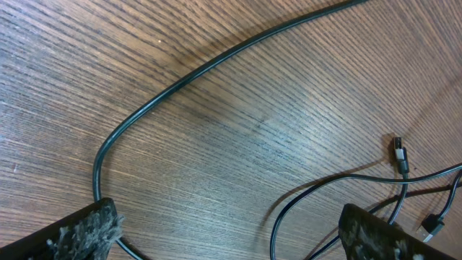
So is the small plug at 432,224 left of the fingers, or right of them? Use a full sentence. The small plug at 432,224 lies to the gripper's right.
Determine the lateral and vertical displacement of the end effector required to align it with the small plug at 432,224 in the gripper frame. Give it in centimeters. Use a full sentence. To center the small plug at 432,224 on the tool axis, the gripper moves 21 centimeters right and 12 centimeters down.
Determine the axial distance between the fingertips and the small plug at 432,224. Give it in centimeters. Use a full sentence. The gripper's remaining advance to be level with the small plug at 432,224 is 11 centimeters.
